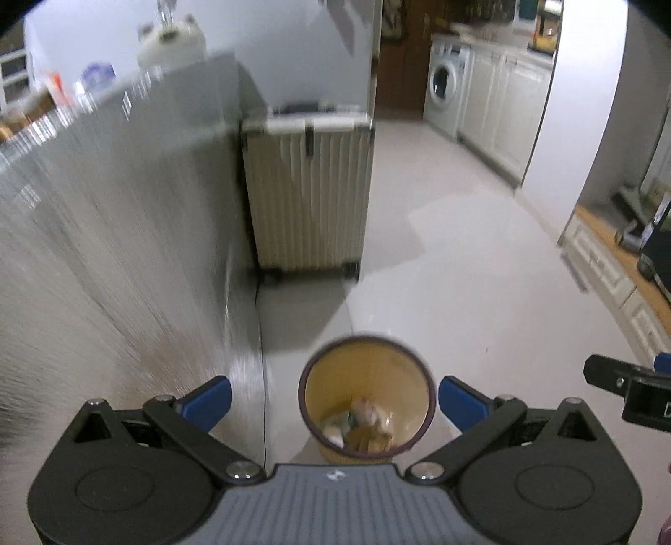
Given the grey cabinet at pixel column 126, row 252 and the white floor at pixel column 461, row 273, return the one farther from the camera. the white floor
Given the spot at column 146, row 460 and the spot at column 440, row 426, return the one farther from the camera. the spot at column 440, row 426
Given the spot at column 487, row 221 and the spot at column 519, row 320, return the one farther from the camera. the spot at column 487, row 221
Given the spot at column 168, row 175 and the spot at column 383, row 364, return the one farther from the camera. the spot at column 383, row 364
Tell me the distance from the camera to the spot at column 299, row 299. 101.9 cm
